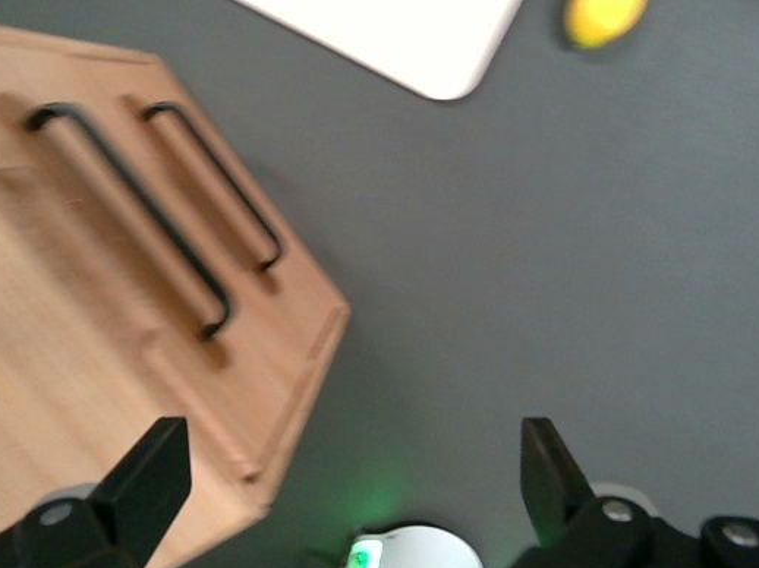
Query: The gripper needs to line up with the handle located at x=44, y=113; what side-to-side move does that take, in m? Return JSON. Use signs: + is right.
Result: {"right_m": -0.186}
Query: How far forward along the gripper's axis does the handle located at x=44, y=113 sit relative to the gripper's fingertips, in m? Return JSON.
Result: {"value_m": 0.179}
